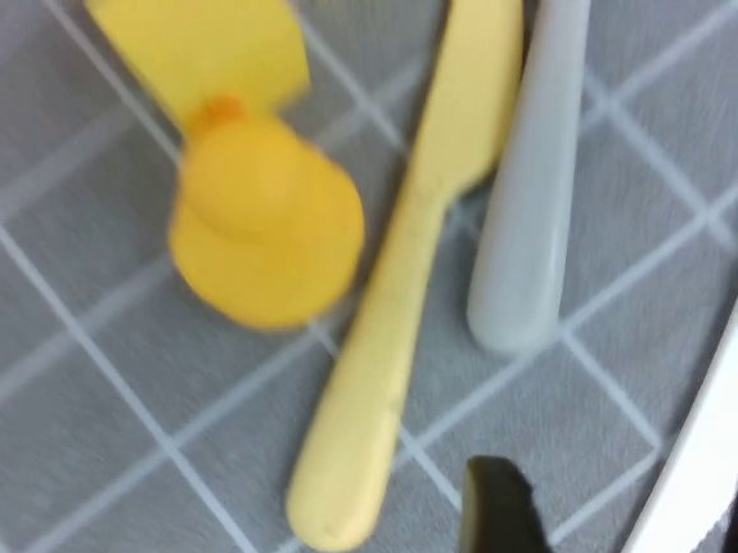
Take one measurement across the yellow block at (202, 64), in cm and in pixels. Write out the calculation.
Physical size ≈ 4.5 cm
Opposite edges: (127, 64), (306, 64)
Apparent size = 306 - 127 = 179 px
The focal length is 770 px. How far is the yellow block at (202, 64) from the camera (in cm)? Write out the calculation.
Depth = focal length · physical size / apparent size = 770 · 4.5 / 179 = 19.4 cm
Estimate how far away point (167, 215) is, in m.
0.209
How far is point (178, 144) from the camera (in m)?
0.211
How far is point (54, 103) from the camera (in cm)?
21.5
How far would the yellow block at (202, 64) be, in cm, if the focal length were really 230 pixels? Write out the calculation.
Depth = focal length · physical size / apparent size = 230 · 4.5 / 179 = 5.8 cm
